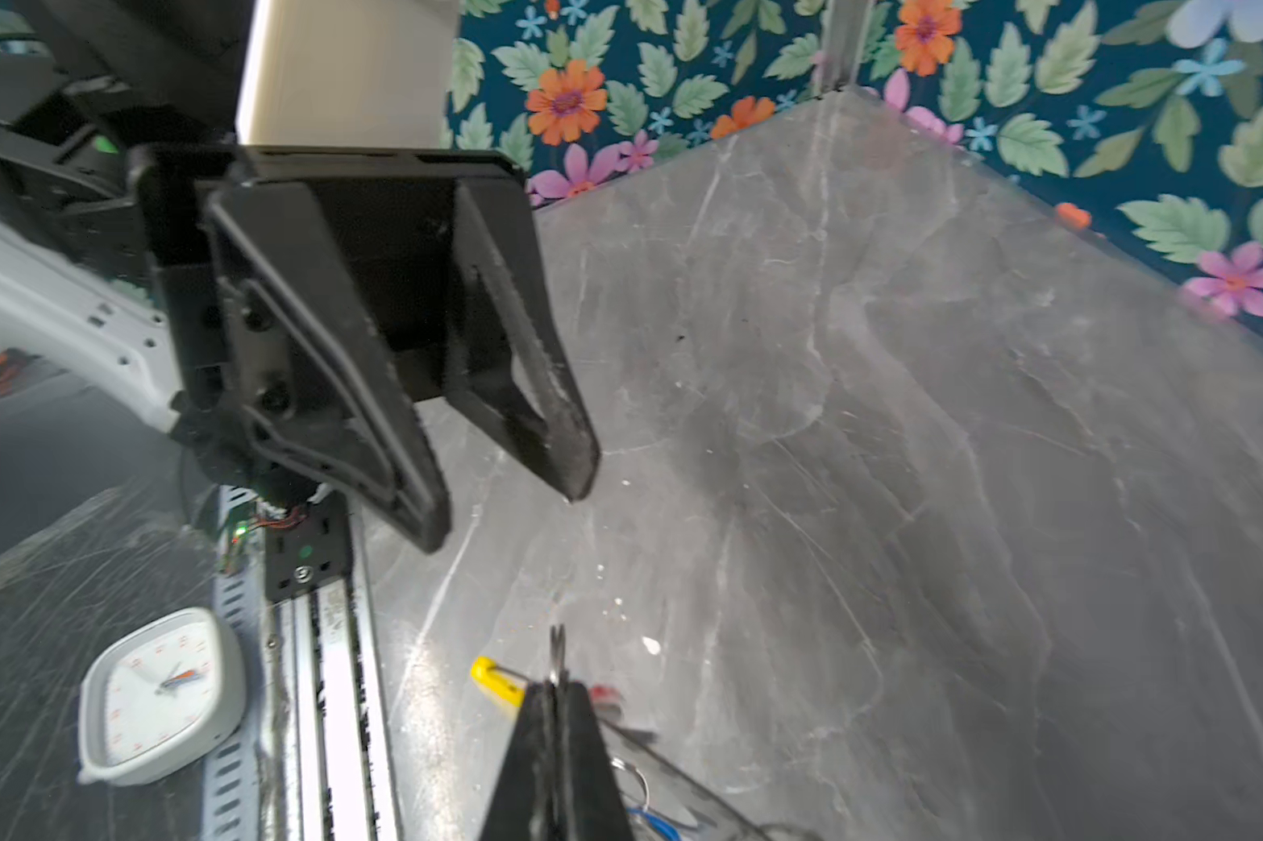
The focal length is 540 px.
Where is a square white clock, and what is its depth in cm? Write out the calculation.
Position in the image: (164, 690)
Opposite edges: (121, 638), (184, 764)
Size in the image = √((184 − 121)² + (764 − 638)²) = 141 px
True size ≈ 9.9 cm
Distance from the camera = focal length × true size / size in the image = 540 × 9.9 / 141 = 37.9 cm
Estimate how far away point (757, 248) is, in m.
0.571
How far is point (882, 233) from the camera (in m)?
0.552
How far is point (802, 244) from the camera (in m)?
0.564
